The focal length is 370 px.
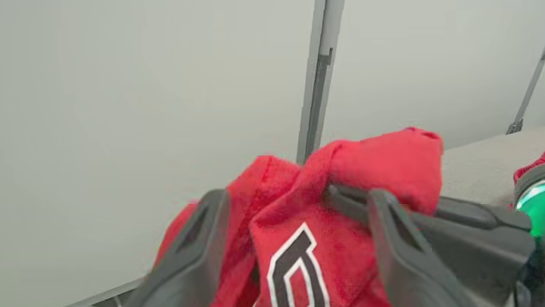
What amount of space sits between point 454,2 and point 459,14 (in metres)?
0.05

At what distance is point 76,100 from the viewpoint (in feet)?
1.81

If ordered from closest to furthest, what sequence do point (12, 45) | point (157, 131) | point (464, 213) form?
point (464, 213) → point (12, 45) → point (157, 131)

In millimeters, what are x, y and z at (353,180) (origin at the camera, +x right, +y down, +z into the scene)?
(34, 11, 153)

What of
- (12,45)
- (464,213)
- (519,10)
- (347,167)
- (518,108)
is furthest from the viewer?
(518,108)

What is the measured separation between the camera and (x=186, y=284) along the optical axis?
0.08m

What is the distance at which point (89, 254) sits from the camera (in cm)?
65.8

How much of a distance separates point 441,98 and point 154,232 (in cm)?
88.0

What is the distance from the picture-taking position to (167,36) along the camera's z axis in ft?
1.93

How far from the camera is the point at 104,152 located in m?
0.60

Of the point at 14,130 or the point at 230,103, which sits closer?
the point at 14,130

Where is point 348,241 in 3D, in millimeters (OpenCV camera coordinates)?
(31, 36, 148)

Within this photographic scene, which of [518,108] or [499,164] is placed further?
[518,108]

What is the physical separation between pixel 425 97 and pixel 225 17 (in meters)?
0.66

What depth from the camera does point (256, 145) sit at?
0.77 m

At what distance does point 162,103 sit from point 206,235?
0.57m

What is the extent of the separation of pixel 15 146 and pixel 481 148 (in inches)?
31.53

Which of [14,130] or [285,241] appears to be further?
[14,130]

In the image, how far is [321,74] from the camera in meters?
0.80

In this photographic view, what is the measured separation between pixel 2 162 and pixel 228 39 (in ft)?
1.23

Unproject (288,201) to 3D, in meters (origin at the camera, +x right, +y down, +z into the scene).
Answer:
(0.007, 0.020, 0.153)

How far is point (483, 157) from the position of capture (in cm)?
67.8

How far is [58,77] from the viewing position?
1.735 ft
